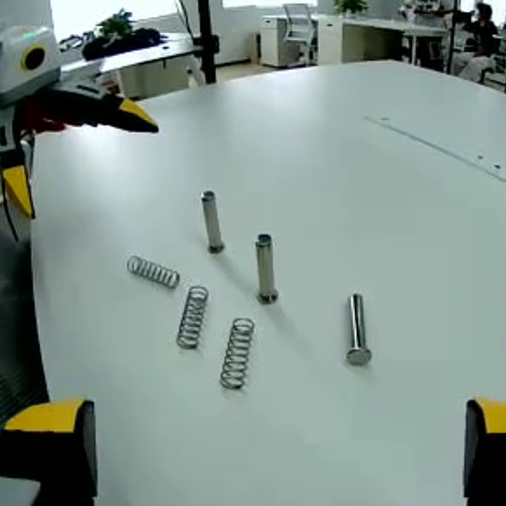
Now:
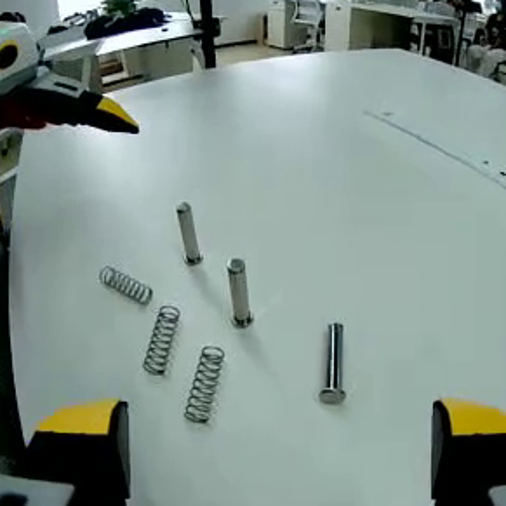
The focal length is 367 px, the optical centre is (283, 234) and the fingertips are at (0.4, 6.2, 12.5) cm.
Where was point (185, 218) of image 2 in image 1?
[209, 206]
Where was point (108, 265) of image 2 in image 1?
[134, 254]
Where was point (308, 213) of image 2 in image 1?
[320, 204]
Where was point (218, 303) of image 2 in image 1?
[242, 284]
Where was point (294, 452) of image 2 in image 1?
[326, 411]
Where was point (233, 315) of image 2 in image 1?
[259, 292]
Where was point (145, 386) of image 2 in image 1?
[178, 360]
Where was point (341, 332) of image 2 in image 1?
[361, 301]
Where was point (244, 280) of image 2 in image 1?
[270, 258]
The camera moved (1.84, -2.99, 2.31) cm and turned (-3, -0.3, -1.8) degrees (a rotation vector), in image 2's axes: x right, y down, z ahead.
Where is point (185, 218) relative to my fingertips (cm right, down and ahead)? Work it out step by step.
In image 1: (209, 206)
Lens distortion: small
Corrected for the turn = (209, 206) rotated by (3, 0.3, 1.8) degrees = (212, 184)
Parallax in y = 184 - 218 = -34 px
Pixels from centre = 184 - 234 = -50 px
Depth = (focal length * move down - pixels from centre * move ahead) / parallax = (367 * (-2.99) - (-50) * 2.31) / (-34) = (-1097.33 - (-115.5)) / (-34) = -981.83 / (-34) = 28.9 cm
Right of the camera: about -7.9 cm
Down from the camera: about -1.3 cm
From the fingertips = (right, down, depth) - fingertips = (-7.9, -1.3, 28.9) - (0.4, 6.2, 12.5) = (-8.3, -7.5, 16.4) cm
Is that point where the fingertips would close? no
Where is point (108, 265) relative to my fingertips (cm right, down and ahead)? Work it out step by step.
In image 1: (134, 254)
Lens distortion: significant, but it mostly cancels in the depth
Corrected for the turn = (134, 254) rotated by (3, 0.3, 1.8) degrees = (136, 230)
Parallax in y = 230 - 265 = -35 px
Pixels from centre = 230 - 234 = -4 px
Depth = (focal length * move down - pixels from centre * move ahead) / parallax = (367 * (-2.99) - (-4) * 2.31) / (-35) = (-1097.33 - (-9.24)) / (-35) = -1088.09 / (-35) = 31.1 cm
Right of the camera: about -16.1 cm
Down from the camera: about 2.9 cm
From the fingertips = (right, down, depth) - fingertips = (-16.1, 2.9, 31.1) - (0.4, 6.2, 12.5) = (-16.5, -3.3, 18.6) cm
Is that point where the fingertips would close? no
